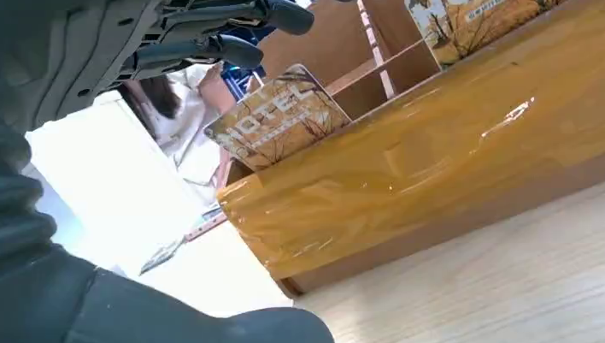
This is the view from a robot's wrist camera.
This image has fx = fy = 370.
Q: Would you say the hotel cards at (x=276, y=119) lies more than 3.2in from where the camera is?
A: yes
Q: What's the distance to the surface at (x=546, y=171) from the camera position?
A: 0.14m
